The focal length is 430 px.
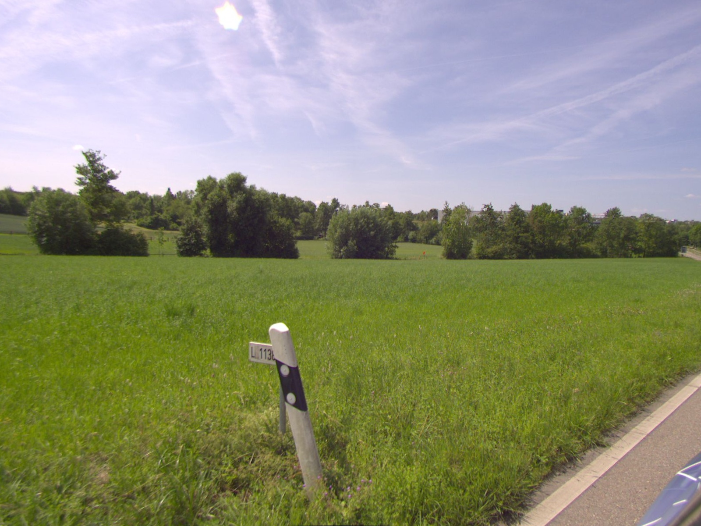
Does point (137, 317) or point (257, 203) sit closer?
point (137, 317)

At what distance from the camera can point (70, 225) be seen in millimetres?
57462

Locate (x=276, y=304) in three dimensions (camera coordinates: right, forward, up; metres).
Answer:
(-1.59, 9.25, -0.86)

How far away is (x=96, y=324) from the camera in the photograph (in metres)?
6.93

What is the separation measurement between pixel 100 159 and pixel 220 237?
19.6 meters

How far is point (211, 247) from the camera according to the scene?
68563 mm

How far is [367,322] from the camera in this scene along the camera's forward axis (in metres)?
8.21

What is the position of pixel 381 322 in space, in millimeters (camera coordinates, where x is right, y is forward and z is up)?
(596, 8300, -1097)

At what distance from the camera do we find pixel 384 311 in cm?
929

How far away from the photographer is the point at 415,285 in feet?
51.3

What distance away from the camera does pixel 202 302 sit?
9.49m

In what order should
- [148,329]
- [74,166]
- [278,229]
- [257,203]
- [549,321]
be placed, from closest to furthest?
[148,329] < [549,321] < [74,166] < [257,203] < [278,229]

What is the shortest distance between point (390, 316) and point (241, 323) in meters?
3.18

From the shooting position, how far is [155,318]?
7.28 meters

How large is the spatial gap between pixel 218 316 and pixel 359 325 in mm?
2539

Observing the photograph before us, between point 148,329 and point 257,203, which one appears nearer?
point 148,329

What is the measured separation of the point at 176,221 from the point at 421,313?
2536 inches

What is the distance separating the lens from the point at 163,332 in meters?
6.64

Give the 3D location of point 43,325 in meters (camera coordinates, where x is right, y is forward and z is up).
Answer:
(-4.75, 6.63, -0.93)

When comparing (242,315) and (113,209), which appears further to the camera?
(113,209)

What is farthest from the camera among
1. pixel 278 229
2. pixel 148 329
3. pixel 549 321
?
pixel 278 229

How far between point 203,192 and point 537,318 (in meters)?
65.6

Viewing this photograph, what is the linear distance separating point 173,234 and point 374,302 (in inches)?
2456
